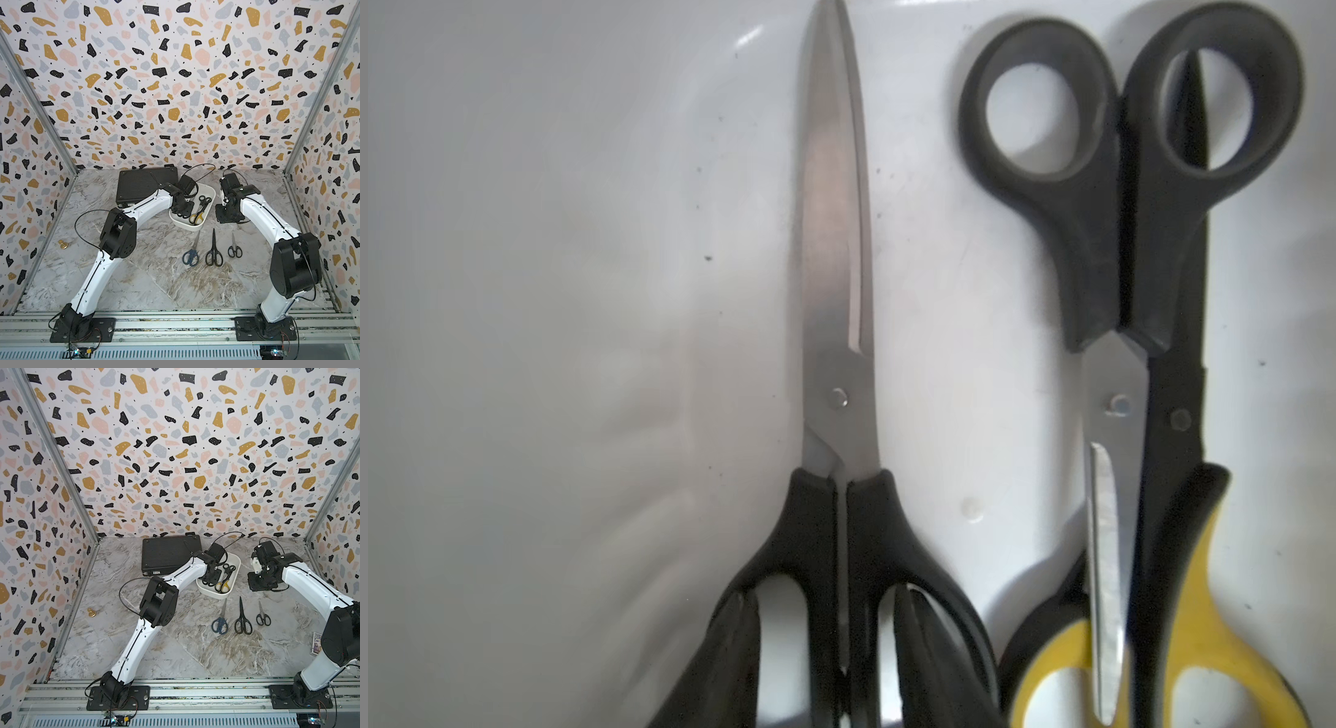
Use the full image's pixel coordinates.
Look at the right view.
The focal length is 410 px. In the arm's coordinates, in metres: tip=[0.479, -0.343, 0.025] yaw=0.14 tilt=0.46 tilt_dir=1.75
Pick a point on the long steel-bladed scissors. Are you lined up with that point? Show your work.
Long steel-bladed scissors: pixel (837, 283)
Spot straight below the gripper: (830, 606)
Error right in the image ~ 0.002 m
Error up in the image ~ 0.069 m
Image right, in the arm's axes = (cos(yaw), sin(yaw)) = (cos(0.14), sin(0.14)) = (0.990, 0.140)
Image up, in the arm's axes = (-sin(yaw), cos(yaw)) = (-0.140, 0.990)
Move = error right * image right + error up * image up = 0.002 * (0.990, 0.140) + 0.069 * (-0.140, 0.990) = (-0.008, 0.069) m
New position = tip + move = (0.479, -0.343) + (-0.008, 0.069) = (0.471, -0.274) m
Distance to move = sqrt((-0.008)**2 + 0.069**2) = 0.069 m
Lined up (within 0.02 m)? 0.069 >= 0.02, so no
